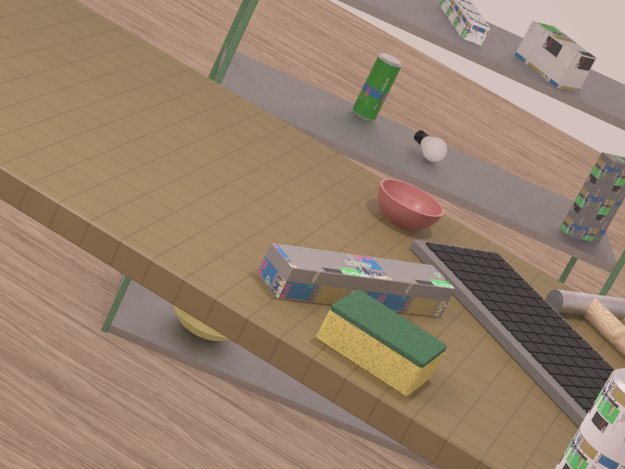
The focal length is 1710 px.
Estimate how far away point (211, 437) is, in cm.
328.5
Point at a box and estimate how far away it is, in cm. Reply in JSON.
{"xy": [352, 275], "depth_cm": 167.2}
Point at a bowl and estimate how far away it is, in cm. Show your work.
Location: (408, 205)
Endpoints: (378, 192), (436, 221)
Apparent size = √((436 - 378)² + (221 - 192)²) = 65 px
True size ≈ 7.3 cm
Depth = focal length × true size / apparent size = 1710 × 7.3 / 65 = 192.0 cm
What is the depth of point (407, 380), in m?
1.566
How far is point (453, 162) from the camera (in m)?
3.516
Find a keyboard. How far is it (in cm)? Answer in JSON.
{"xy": [523, 324], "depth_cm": 180.6}
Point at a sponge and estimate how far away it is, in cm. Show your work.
Location: (381, 341)
Endpoints: (330, 310), (431, 374)
Apparent size = √((431 - 330)² + (374 - 310)²) = 120 px
True size ≈ 11.3 cm
Depth = focal length × true size / apparent size = 1710 × 11.3 / 120 = 161.0 cm
